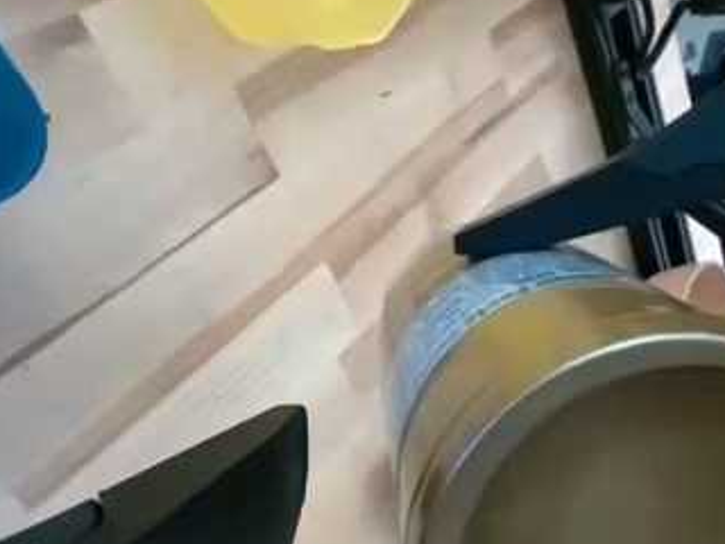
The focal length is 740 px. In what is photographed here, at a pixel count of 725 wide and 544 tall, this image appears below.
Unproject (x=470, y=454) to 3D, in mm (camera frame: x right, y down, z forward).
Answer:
(12, 20, 78)

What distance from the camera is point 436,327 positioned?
0.364ft

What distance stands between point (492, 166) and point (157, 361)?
237 mm

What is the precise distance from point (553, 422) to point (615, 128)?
49.8 cm

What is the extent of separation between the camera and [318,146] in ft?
1.160

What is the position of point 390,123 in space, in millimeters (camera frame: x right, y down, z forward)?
(16, -76, 385)

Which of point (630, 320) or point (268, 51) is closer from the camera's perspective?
point (630, 320)

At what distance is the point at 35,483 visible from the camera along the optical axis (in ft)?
0.886

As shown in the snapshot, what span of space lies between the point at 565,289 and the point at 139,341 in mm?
224

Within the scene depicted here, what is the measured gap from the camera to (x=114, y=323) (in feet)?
0.948

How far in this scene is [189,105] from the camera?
1.012 feet

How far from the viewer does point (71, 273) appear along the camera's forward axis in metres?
0.278

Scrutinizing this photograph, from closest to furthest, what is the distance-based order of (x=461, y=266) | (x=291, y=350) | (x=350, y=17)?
1. (x=461, y=266)
2. (x=350, y=17)
3. (x=291, y=350)

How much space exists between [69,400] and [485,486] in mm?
228

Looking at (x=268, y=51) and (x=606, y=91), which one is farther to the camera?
(x=606, y=91)

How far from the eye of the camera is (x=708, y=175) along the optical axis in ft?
0.367

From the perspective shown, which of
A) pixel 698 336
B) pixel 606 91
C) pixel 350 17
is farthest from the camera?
pixel 606 91

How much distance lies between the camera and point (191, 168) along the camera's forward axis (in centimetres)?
30.9

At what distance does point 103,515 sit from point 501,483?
41 mm

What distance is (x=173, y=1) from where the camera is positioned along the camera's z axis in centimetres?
30.4

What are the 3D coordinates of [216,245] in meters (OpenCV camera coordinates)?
(-0.057, -0.010, 0.317)

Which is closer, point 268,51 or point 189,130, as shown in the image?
point 189,130

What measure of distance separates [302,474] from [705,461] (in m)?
0.057
